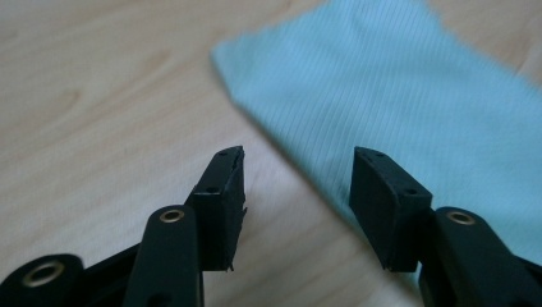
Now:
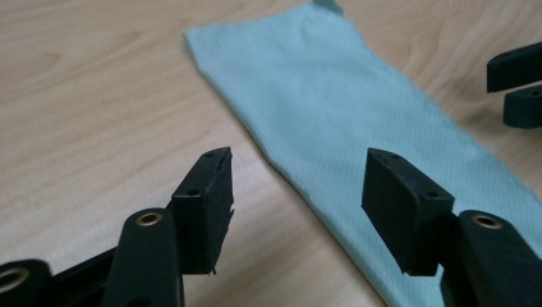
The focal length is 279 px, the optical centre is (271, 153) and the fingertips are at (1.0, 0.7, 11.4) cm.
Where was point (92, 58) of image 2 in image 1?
[115, 91]
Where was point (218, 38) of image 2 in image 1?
[252, 52]
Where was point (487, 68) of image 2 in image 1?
out of view
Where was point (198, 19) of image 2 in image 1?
[237, 28]
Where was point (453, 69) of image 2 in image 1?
out of view
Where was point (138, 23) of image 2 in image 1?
[166, 40]
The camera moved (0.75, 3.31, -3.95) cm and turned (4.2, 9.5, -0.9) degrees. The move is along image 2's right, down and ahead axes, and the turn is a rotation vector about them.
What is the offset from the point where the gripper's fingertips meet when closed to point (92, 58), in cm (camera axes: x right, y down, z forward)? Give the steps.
In image 1: (115, 91)
Lens distortion: small
With the camera's turn undone = (115, 91) rotated by (-4.2, -9.5, 0.9) degrees = (51, 103)
Shift in y = 103 - 58 = 45 px
Pixels from centre = 103 - 153 = -50 px
Depth = (focal length × move down - pixels from centre × move ahead) / shift = (279 × 3.31 - (-50) × (-3.95)) / 45 = (923.49 - 197.5) / 45 = 725.99 / 45 = 16.1 cm
Right of the camera = (x - centre x) × depth / focal length = (92 - 271) × 16.1 / 279 = -10.3 cm
Down from the camera = (y - centre y) × depth / focal length = (58 - 153) × 16.1 / 279 = -5.5 cm
From the fingertips = (right, down, depth) - fingertips = (-10.3, -5.5, 16.1) - (1.0, 0.7, 11.4) = (-11.3, -6.2, 4.7) cm
Between the fingers? no
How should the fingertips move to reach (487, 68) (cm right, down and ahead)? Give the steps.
In image 1: out of view, so can't triangulate
Estimated depth ≈ 17.3 cm
Right of the camera ≈ 13.6 cm
Down from the camera ≈ -5.4 cm
From the fingertips = (right, down, depth) - fingertips = (13.6, -5.4, 17.3) - (1.0, 0.7, 11.4) = (12.6, -6.1, 5.9) cm
Between the fingers? no
